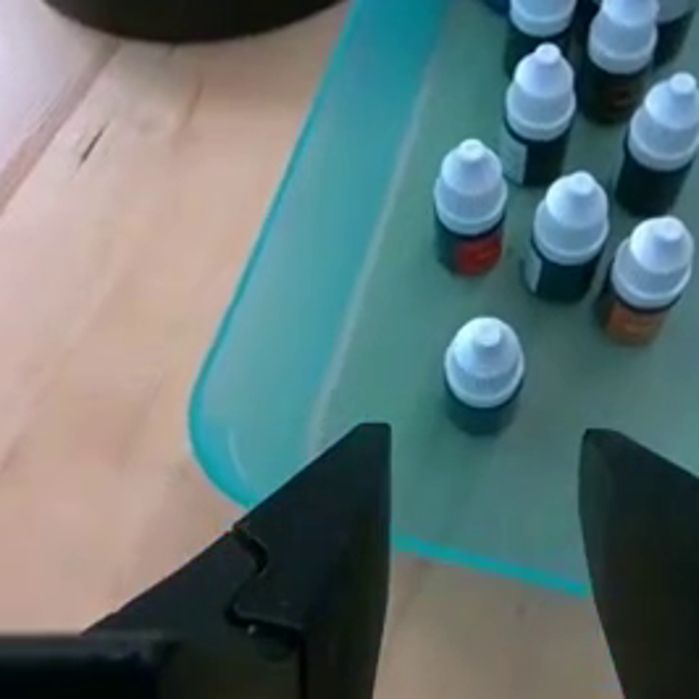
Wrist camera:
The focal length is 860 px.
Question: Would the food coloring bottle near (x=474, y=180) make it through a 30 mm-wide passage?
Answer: Yep.

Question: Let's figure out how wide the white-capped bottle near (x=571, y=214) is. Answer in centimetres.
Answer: 1.7

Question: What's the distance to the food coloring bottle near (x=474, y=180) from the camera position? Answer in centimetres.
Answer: 20.2

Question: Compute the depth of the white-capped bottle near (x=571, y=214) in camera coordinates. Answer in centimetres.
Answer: 20.1

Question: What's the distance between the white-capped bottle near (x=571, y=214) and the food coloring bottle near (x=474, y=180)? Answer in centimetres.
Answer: 2.4

